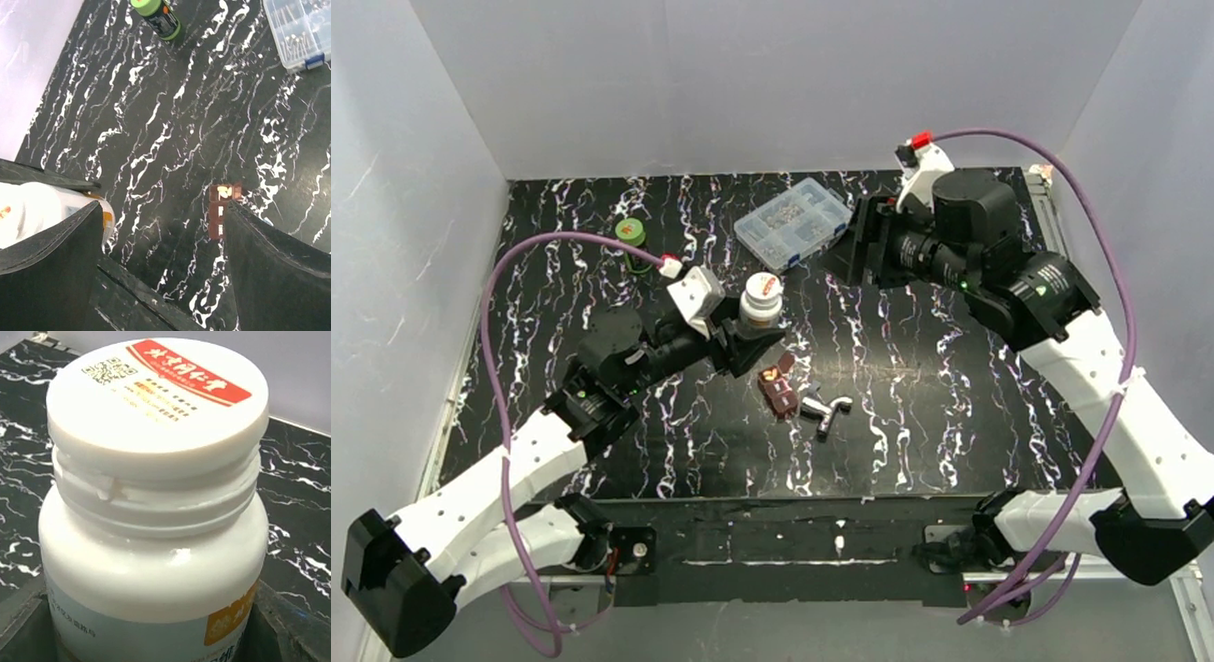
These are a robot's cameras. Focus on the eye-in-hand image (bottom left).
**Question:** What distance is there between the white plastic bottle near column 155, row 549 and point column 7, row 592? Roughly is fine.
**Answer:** 44 centimeters.

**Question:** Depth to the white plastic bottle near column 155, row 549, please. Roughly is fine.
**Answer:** 8 centimeters.

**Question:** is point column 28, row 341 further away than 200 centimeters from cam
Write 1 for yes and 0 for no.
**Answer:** 0

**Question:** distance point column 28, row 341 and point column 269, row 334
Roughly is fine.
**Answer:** 44 centimeters.

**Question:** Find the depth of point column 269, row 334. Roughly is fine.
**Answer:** 71 centimeters.

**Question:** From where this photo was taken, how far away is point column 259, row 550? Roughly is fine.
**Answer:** 9 centimeters.

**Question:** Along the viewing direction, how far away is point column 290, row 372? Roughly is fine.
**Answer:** 72 centimeters.

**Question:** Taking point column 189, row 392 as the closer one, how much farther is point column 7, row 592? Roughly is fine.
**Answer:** 40 centimeters.

